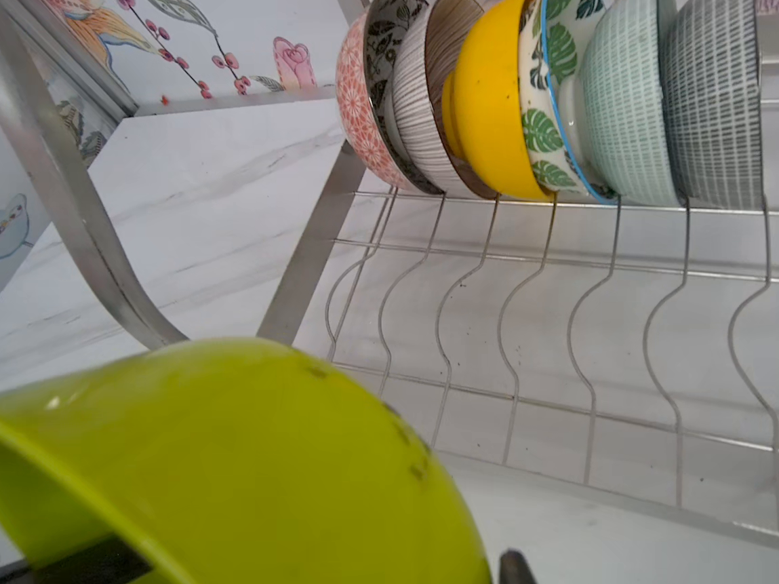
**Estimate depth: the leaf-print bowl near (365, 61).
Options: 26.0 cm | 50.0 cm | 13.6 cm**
26.0 cm

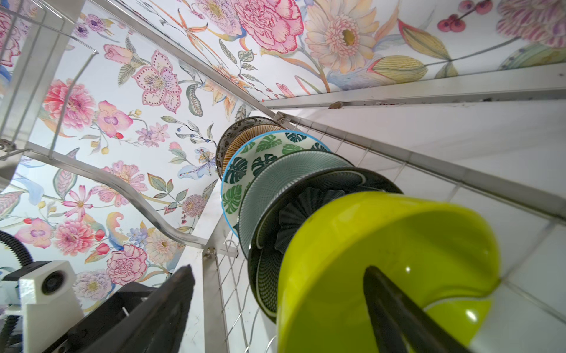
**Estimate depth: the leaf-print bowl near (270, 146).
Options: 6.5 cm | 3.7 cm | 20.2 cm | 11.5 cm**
20.2 cm

